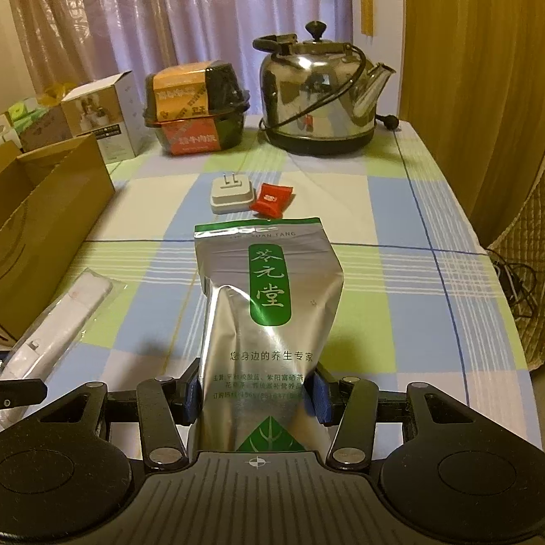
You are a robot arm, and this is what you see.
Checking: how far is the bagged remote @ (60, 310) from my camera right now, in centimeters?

20.8 cm.

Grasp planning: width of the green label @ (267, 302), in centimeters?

1.6 cm.

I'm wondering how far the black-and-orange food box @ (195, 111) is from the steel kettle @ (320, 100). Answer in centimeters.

21.5 cm.

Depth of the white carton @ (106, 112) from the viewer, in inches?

19.8 in.

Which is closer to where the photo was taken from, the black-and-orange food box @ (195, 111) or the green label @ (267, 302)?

The green label.

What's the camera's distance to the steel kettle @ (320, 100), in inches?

16.9 in.

